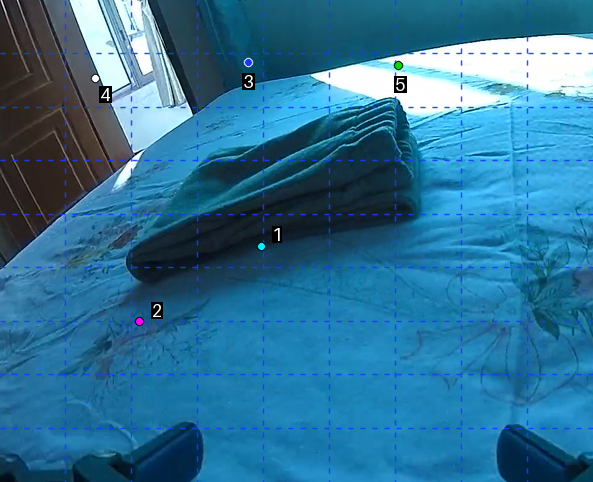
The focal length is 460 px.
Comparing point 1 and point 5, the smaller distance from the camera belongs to point 1.
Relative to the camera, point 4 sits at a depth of 261.7 cm.
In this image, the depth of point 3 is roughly 192.0 cm.
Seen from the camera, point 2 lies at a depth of 43.6 cm.
